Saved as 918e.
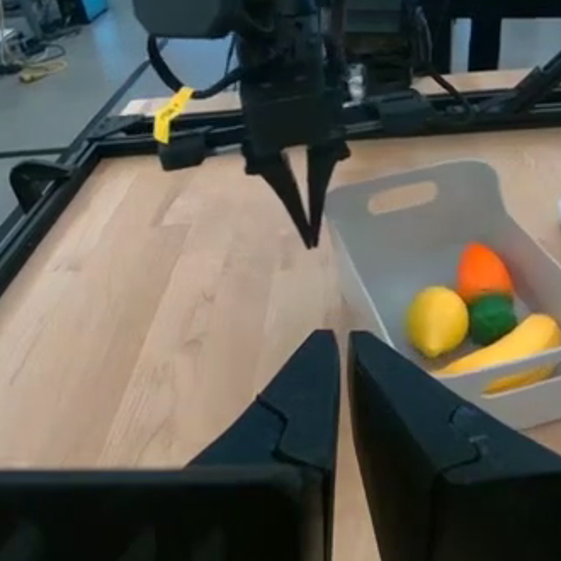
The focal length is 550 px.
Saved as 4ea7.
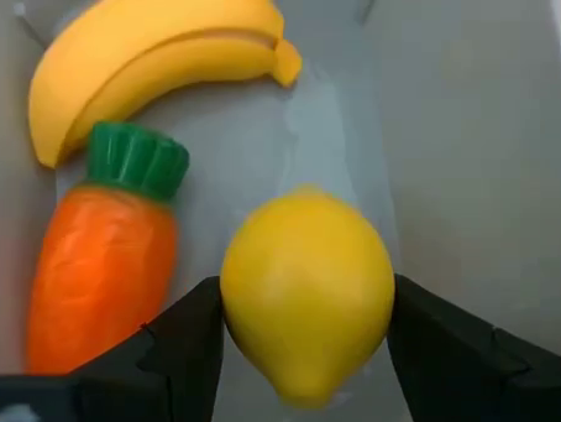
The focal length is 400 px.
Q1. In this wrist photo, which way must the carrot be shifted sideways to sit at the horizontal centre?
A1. right

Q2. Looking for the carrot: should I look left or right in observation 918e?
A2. right

